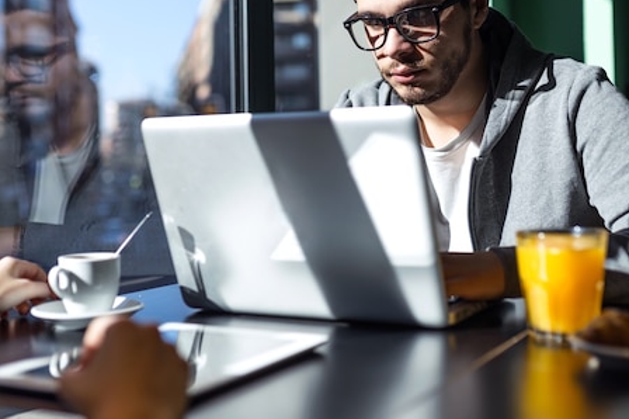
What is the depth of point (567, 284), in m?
0.750
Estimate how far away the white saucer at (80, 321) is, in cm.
86.9
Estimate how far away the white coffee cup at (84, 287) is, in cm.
86.8
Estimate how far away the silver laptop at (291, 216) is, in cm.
82.0
